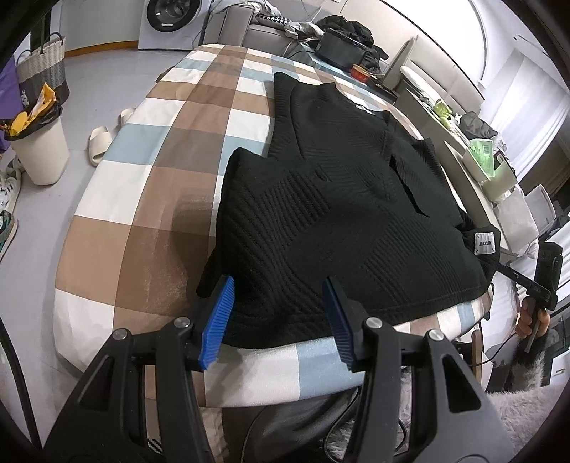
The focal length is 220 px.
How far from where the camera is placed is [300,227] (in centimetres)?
18.1

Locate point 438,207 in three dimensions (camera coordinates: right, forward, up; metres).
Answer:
(0.317, 0.349, 0.035)

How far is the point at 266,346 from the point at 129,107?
146.6cm

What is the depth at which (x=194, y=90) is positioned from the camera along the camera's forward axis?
0.979ft

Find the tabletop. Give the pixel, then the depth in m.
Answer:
[149, 199], 0.181 m

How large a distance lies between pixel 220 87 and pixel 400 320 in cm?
43.5

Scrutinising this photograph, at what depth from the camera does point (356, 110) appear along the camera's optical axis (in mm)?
439

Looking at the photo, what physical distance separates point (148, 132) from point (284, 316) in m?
0.254

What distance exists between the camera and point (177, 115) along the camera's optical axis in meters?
0.253

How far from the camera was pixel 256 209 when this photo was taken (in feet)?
0.486

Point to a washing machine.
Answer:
[167,21]

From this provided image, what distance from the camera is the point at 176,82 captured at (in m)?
0.300

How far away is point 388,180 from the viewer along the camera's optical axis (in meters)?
0.330

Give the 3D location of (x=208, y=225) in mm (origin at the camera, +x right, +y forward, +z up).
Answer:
(-61, 190, 0)

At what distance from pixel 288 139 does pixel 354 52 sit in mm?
1377

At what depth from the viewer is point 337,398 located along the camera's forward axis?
0.709ft

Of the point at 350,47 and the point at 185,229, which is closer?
the point at 185,229

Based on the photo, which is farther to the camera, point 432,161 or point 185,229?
point 432,161

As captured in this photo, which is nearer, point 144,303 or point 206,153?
point 144,303
